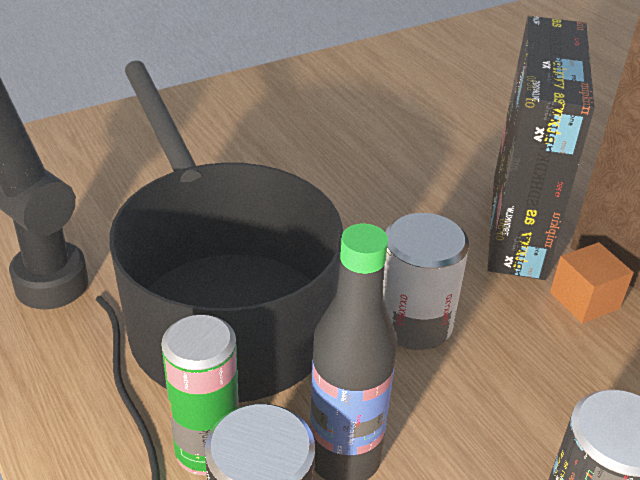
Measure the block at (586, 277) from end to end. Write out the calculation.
Physical size ≈ 7.8 cm
Opposite edges: (563, 255), (618, 308)
Size in the image = √((618 - 563)² + (308 - 255)²) = 76 px
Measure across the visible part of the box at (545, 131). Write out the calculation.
Physical size ≈ 26.3 cm
Opposite edges: (516, 275), (569, 20)
Size in the image = √((569 - 516)² + (275 - 20)²) = 260 px
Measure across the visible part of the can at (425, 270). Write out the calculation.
Physical size ≈ 12.5 cm
Opposite edges: (422, 349), (428, 213)
Size in the image = √((428 - 422)² + (349 - 213)²) = 136 px
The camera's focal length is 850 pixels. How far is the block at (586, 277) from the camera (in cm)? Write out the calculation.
Depth = focal length × physical size / size in the image = 850 × 7.8 / 76 = 87.2 cm
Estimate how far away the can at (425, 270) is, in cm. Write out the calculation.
Depth = focal length × physical size / size in the image = 850 × 12.5 / 136 = 78.1 cm
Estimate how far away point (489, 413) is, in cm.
73.4
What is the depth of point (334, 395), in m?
0.61
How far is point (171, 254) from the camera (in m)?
0.84
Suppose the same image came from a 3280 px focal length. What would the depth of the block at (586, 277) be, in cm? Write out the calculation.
Depth = focal length × physical size / size in the image = 3280 × 7.8 / 76 = 336.6 cm
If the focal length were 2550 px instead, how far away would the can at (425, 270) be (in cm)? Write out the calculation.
Depth = focal length × physical size / size in the image = 2550 × 12.5 / 136 = 234.4 cm
